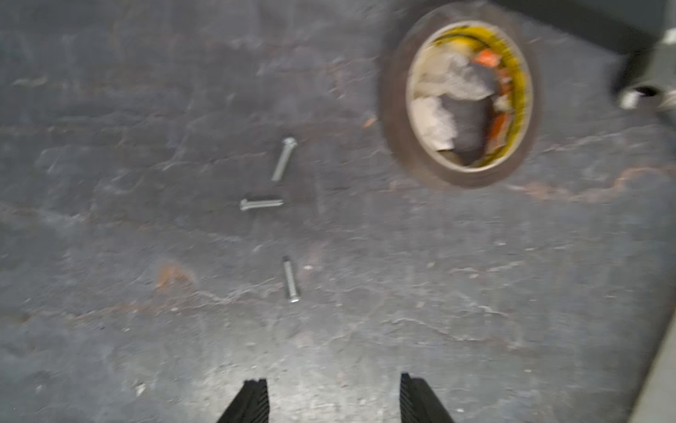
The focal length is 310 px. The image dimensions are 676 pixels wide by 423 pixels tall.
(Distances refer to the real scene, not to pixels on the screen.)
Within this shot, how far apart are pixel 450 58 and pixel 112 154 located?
0.650ft

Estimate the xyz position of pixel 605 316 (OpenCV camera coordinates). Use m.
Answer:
(0.199, 0.074, 0.230)

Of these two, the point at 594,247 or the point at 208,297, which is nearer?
the point at 208,297

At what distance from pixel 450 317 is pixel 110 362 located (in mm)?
198

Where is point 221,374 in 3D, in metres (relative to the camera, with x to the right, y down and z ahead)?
(-0.066, 0.085, 0.165)

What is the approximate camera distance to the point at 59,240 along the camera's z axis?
148 millimetres

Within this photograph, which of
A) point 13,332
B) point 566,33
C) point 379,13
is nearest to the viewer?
point 13,332

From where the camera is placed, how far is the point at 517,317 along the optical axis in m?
0.212

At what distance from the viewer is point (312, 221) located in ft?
0.587

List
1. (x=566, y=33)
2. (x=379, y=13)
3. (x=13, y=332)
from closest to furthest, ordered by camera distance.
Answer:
1. (x=13, y=332)
2. (x=379, y=13)
3. (x=566, y=33)

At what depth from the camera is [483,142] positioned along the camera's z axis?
207 millimetres

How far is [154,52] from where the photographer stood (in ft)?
0.526

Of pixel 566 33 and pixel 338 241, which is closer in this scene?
pixel 338 241

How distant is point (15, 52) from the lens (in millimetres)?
145

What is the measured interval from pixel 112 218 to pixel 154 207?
0.067ft

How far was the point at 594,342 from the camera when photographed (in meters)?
0.228

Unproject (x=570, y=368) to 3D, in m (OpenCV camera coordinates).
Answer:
(0.170, 0.107, 0.223)

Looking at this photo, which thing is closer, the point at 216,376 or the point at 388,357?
the point at 216,376

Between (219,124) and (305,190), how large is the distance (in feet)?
0.189

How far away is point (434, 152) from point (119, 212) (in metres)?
0.172

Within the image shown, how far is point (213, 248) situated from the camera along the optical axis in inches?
6.51

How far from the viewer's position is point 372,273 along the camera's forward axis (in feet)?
0.614

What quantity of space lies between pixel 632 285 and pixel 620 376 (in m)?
0.066
